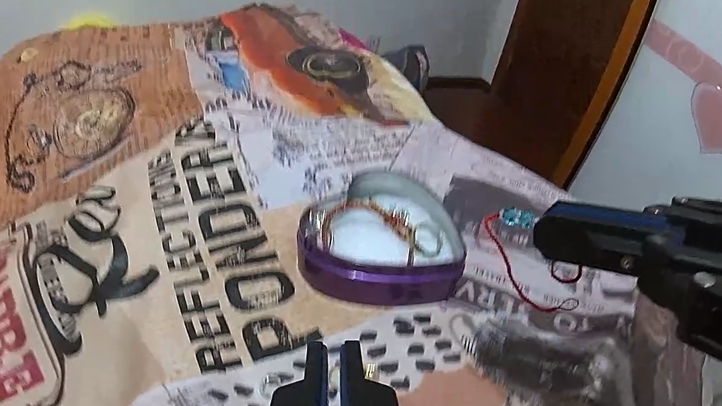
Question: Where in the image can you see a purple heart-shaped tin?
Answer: 385,275

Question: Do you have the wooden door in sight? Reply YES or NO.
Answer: YES

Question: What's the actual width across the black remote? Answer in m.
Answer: no black remote visible

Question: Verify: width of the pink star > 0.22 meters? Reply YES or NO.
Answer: can't see any pink star

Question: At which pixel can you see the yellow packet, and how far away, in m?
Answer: not in view

